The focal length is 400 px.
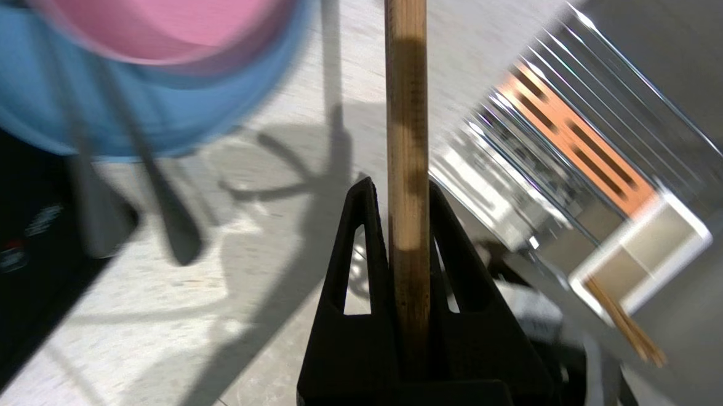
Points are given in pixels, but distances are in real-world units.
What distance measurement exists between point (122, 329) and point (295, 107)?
0.18 metres

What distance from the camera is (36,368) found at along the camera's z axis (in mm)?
258

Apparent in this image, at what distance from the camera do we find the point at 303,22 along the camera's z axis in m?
0.22

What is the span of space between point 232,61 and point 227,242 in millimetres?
104

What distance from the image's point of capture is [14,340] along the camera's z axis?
0.25 meters

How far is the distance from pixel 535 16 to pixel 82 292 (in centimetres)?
30.7

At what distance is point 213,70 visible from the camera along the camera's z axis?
22.1 cm

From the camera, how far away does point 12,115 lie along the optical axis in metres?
0.22

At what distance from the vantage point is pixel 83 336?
0.25m

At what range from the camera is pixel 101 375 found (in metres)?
0.25

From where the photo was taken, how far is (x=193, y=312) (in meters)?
0.25

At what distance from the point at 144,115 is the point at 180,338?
13.6 cm

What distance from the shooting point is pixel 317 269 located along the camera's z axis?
23.7cm

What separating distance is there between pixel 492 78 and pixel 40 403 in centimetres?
34.5

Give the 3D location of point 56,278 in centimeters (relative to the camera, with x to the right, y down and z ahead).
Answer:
(-18.8, 4.7, 24.6)

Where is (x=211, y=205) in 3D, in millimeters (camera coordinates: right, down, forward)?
(-89, 2, 239)

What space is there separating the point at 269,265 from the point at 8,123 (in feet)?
0.52

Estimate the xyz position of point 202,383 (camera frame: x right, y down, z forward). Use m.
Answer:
(-0.100, 0.114, 0.248)
